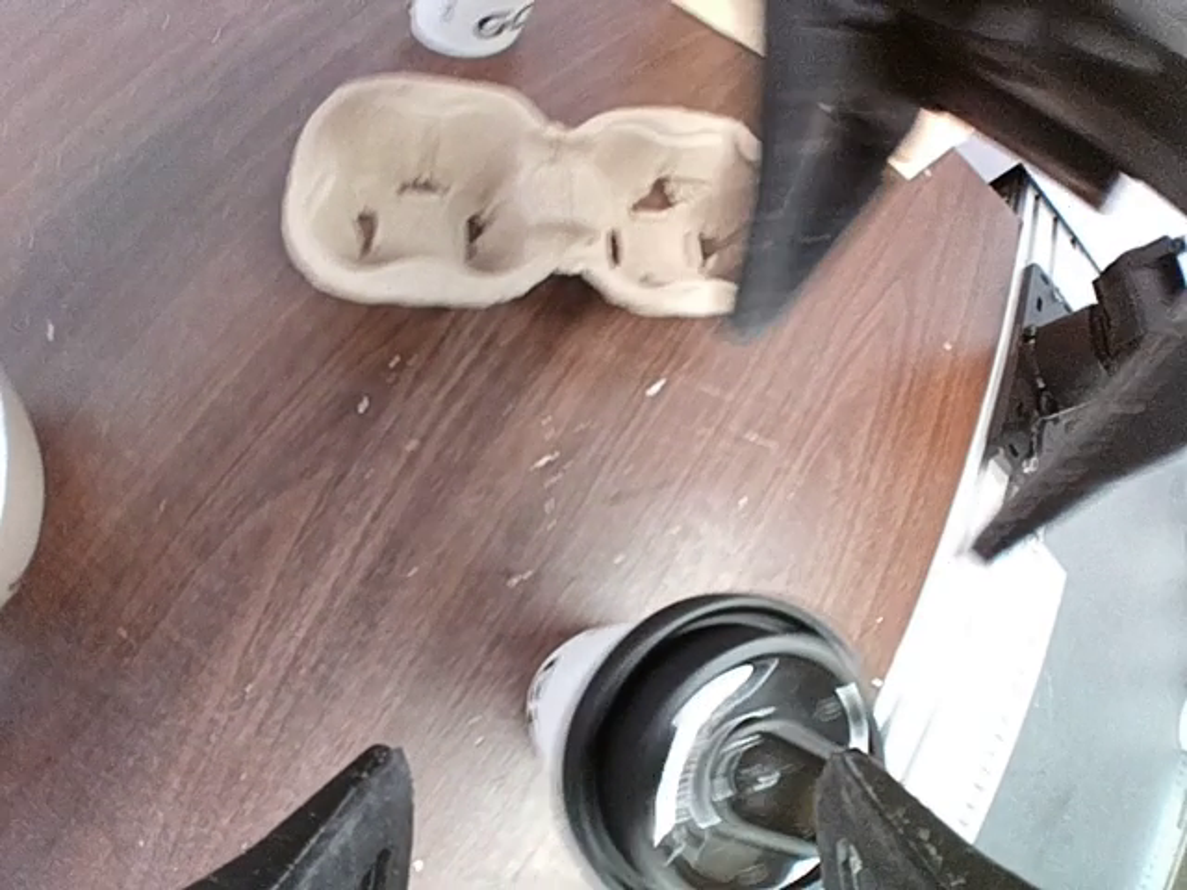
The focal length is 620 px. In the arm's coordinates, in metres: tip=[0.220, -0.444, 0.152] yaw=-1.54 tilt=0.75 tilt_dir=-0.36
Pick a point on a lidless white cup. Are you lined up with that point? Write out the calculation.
Lidless white cup: at (468, 28)
Where the gripper would land if it went straight down: (561, 747)
Offset right in the picture ≈ -0.042 m
Offset up in the picture ≈ 0.305 m
Picture right, in the arm's axes = (cos(yaw), sin(yaw)) = (cos(-1.54), sin(-1.54)) = (0.031, -1.000)
Picture up, in the arm's axes = (-sin(yaw), cos(yaw)) = (1.000, 0.031)
Move = offset right × picture right + offset up × picture up = -0.042 × (0.031, -1.000) + 0.305 × (1.000, 0.031) = (0.304, 0.051) m
Target = tip + move = (0.220, -0.444) + (0.304, 0.051) = (0.524, -0.393) m
Length of the move = √(0.304² + 0.051²) = 0.308 m
Lined up (within 0.02 m)? 0.308 ≥ 0.02, so no
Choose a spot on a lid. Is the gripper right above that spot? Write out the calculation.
Lid: at (727, 709)
Where the gripper would land if it went straight down: (561, 747)
Offset right in the picture ≈ 0.033 m
Offset up in the picture ≈ 0.009 m
Picture right, in the arm's axes = (cos(yaw), sin(yaw)) = (cos(-1.54), sin(-1.54)) = (0.031, -1.000)
Picture up, in the arm's axes = (-sin(yaw), cos(yaw)) = (1.000, 0.031)
Move = offset right × picture right + offset up × picture up = 0.033 × (0.031, -1.000) + 0.009 × (1.000, 0.031) = (0.010, -0.033) m
Target = tip + move = (0.220, -0.444) + (0.010, -0.033) = (0.230, -0.477) m
Length of the move = √(0.010² + (-0.033)²) = 0.034 m
Lined up (within 0.02 m)? 0.034 ≥ 0.02, so no
